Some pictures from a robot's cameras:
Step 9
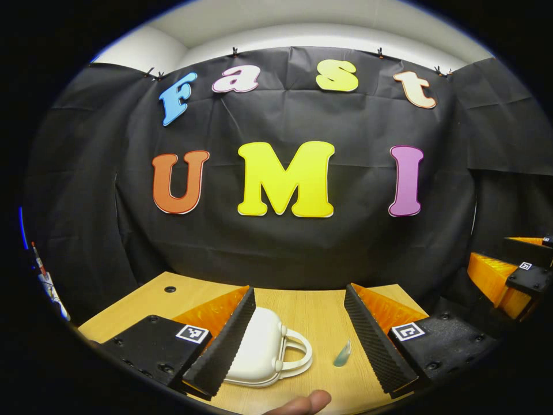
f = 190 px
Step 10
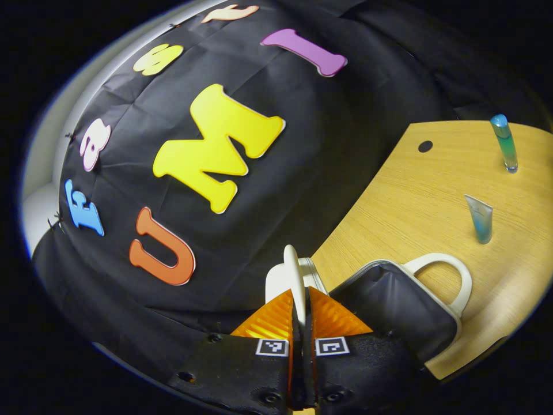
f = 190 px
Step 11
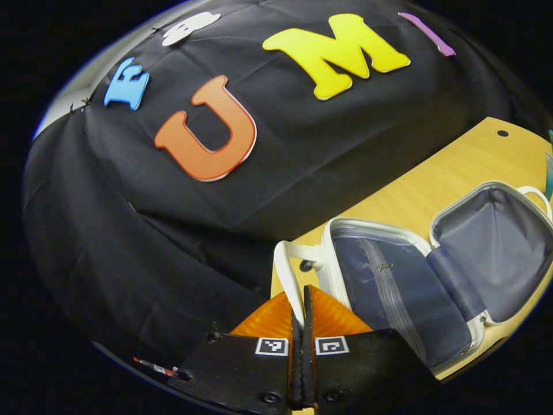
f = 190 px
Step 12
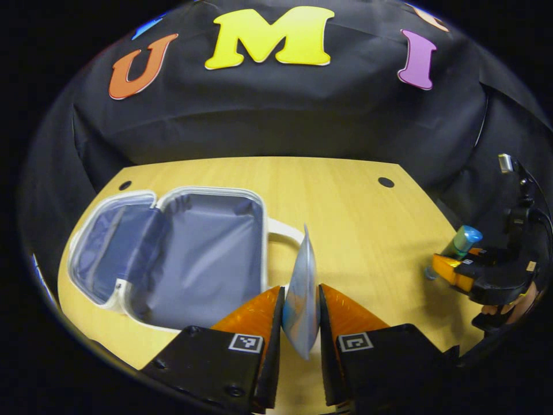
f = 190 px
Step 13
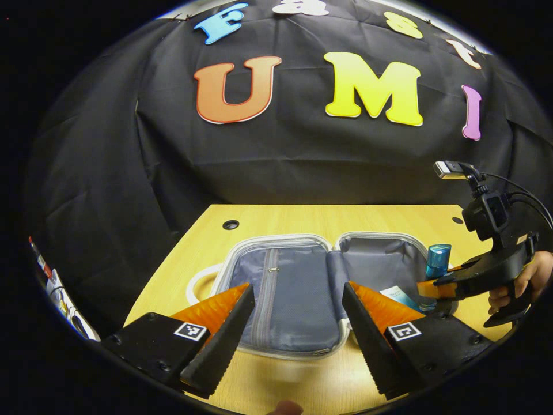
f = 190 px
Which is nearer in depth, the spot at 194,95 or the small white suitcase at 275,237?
small white suitcase at 275,237

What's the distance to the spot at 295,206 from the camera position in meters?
0.653

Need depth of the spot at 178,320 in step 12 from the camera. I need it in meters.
0.203

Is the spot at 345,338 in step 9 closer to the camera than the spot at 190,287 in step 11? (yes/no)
yes

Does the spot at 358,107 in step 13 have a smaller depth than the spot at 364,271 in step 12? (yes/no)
no

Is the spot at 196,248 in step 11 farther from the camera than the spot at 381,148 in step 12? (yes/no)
yes

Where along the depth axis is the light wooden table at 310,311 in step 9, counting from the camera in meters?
0.511

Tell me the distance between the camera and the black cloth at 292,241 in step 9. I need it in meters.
0.640

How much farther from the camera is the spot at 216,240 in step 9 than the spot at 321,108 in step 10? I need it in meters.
0.229

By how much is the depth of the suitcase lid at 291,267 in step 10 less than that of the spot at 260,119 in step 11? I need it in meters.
0.311

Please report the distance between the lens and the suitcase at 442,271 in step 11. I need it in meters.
0.185

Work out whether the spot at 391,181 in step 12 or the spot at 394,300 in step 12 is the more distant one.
spot at 391,181 in step 12

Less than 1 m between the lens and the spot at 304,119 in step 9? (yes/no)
yes

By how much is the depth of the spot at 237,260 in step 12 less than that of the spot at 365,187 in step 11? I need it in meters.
0.204

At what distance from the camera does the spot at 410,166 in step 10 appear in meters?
0.435

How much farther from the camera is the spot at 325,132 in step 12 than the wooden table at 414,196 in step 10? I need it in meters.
0.139

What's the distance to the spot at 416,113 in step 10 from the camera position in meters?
0.434

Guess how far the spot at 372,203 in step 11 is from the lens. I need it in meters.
0.497

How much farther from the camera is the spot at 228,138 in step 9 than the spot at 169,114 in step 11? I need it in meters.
0.224

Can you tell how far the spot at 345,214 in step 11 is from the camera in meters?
0.539

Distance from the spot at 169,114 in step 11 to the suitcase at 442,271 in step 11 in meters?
0.790

